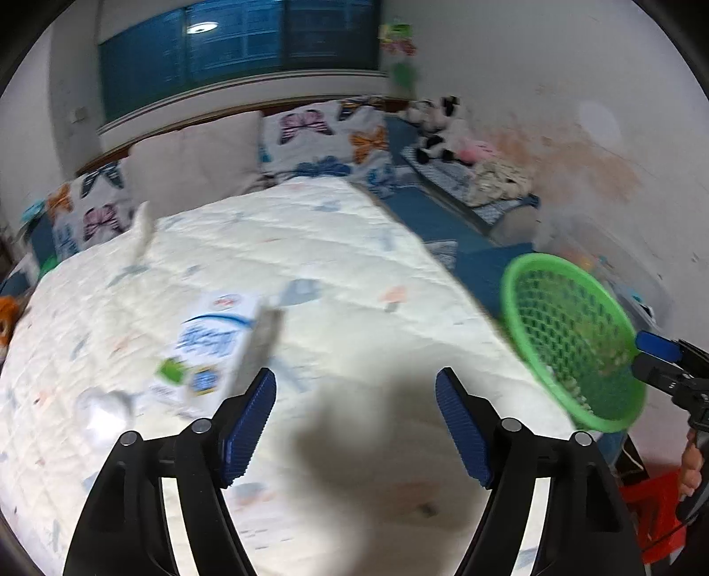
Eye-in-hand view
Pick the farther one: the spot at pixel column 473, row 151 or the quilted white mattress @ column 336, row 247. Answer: Between the quilted white mattress @ column 336, row 247 and the spot at pixel column 473, row 151, the one that lies farther from the camera is the spot at pixel column 473, row 151.
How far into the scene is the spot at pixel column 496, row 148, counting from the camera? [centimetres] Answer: The spot at pixel column 496, row 148 lies at roughly 94.5 centimetres from the camera.
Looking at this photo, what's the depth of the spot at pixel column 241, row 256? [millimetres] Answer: The distance between the lens and the spot at pixel column 241, row 256 is 322 millimetres.
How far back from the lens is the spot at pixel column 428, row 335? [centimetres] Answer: The depth of the spot at pixel column 428, row 335 is 23.9 centimetres.
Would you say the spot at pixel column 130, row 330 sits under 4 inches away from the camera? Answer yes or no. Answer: no
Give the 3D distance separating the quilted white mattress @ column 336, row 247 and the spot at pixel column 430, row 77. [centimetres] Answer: Between the quilted white mattress @ column 336, row 247 and the spot at pixel column 430, row 77, the distance is 149.2 centimetres.
